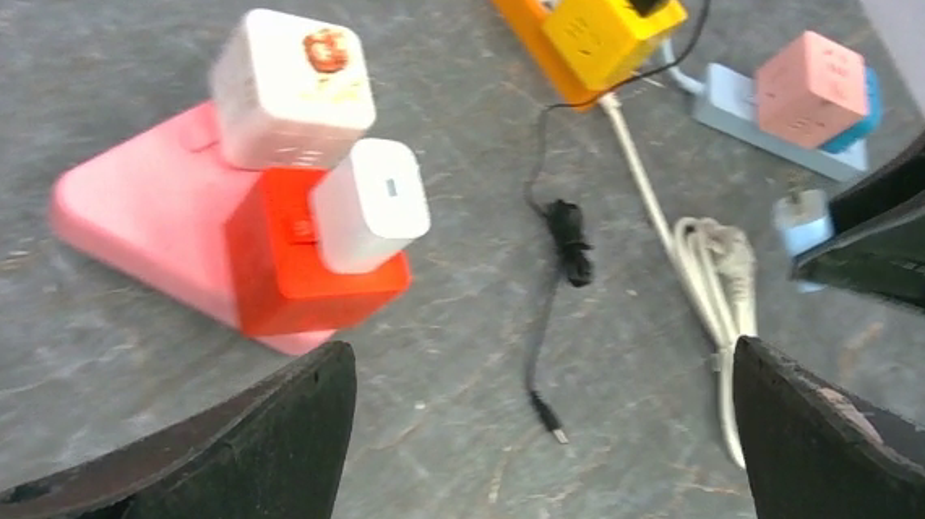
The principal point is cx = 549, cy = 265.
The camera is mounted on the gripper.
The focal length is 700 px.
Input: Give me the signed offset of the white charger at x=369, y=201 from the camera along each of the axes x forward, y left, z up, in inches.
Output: (10.6, 2.7, 1.0)
